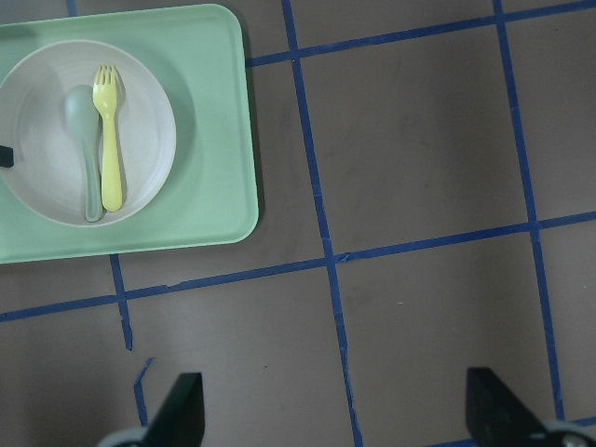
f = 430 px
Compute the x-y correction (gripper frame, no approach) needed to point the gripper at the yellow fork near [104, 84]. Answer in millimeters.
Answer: 231 to the left; 179 up
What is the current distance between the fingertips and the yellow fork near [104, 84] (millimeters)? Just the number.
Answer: 445
